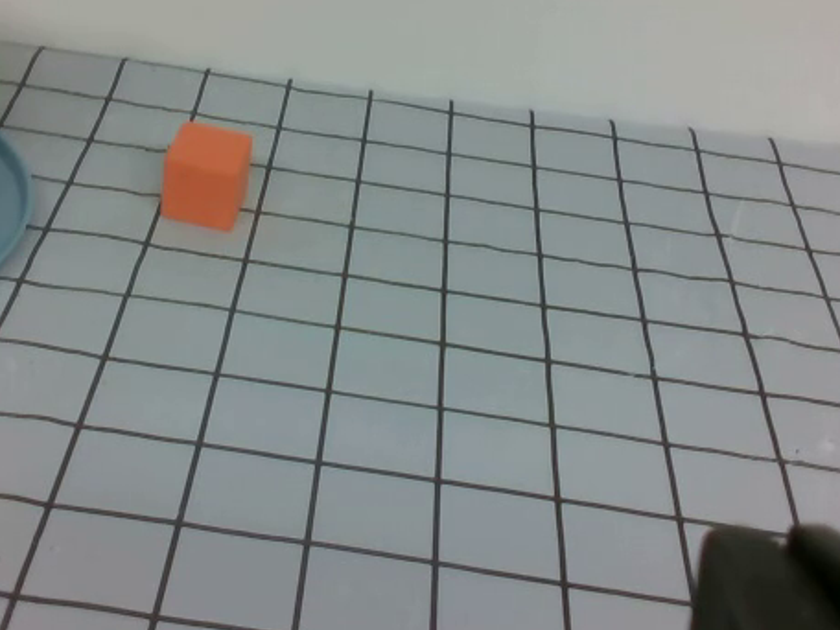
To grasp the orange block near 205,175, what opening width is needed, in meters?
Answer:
0.041 m.
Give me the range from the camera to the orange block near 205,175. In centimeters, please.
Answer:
54.4 cm.
